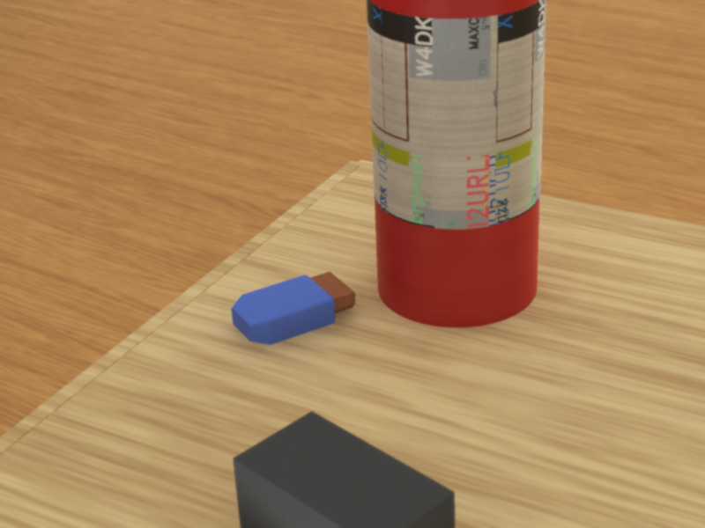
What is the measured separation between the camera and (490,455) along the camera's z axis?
1.338 ft

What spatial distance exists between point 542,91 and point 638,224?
0.107 meters

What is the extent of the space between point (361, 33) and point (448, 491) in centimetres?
383.5

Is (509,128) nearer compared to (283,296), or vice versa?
(509,128)

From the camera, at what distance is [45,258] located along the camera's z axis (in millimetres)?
2893

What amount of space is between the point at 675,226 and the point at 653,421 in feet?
0.447

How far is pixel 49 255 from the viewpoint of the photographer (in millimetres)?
2903

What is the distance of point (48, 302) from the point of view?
8.940 feet

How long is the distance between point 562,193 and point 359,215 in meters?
2.562

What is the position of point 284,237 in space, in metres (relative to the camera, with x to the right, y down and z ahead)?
(-0.028, -0.011, 0.540)

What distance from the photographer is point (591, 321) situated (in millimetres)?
473

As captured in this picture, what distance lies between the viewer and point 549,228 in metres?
0.537

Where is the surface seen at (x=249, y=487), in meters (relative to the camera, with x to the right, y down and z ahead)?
(-0.027, 0.059, 0.350)

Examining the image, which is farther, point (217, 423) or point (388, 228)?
point (388, 228)

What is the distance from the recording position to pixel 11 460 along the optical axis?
416 millimetres

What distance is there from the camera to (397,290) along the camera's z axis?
1.569ft
